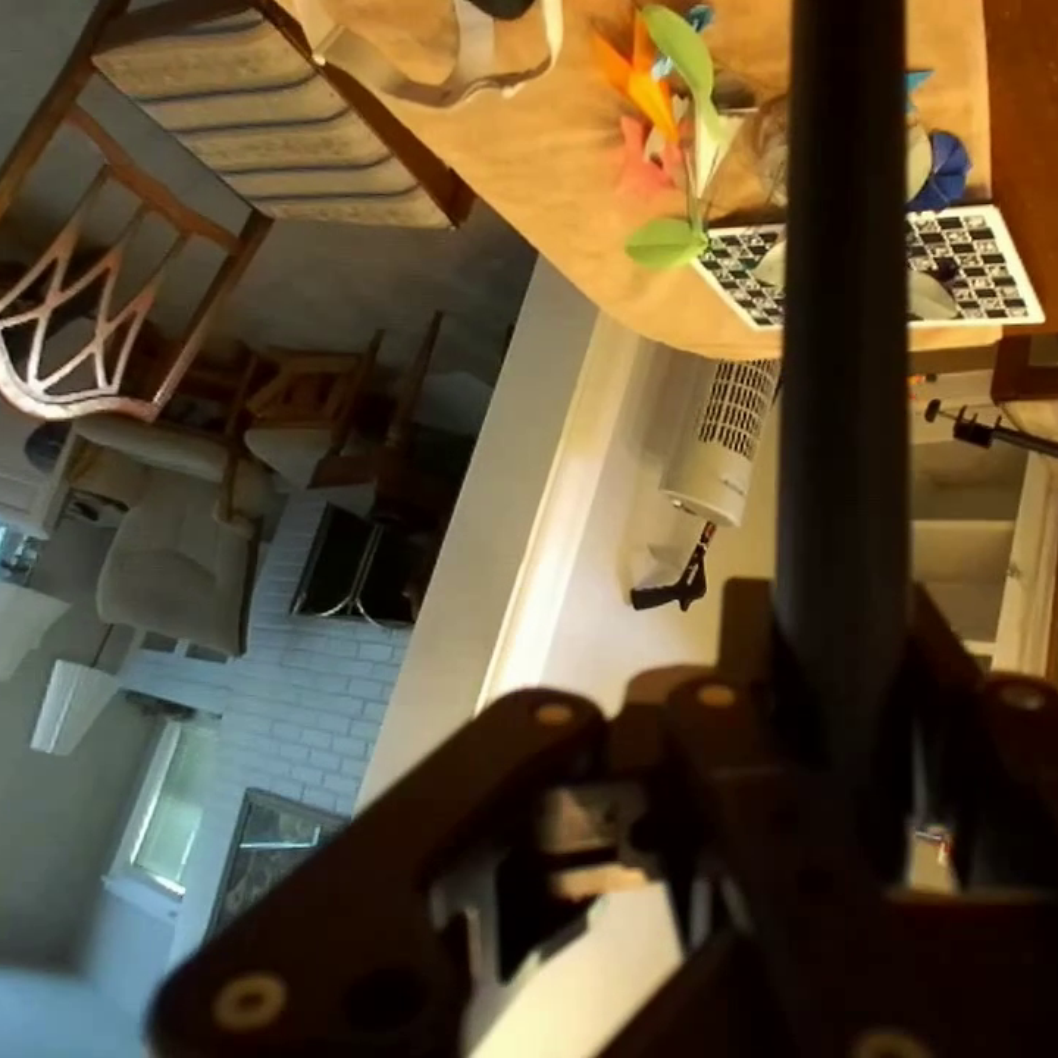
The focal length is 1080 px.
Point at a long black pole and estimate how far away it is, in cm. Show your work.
Location: (841, 570)
Endpoints: (782, 413), (905, 413)
Apparent size = 905 - 782 = 123 px
Real size ≈ 1.6 cm
Distance from the camera = focal length · real size / apparent size = 1080 · 1.6 / 123 = 14.0 cm
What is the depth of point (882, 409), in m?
0.141
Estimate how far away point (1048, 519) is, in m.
2.200
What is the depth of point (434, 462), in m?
3.429
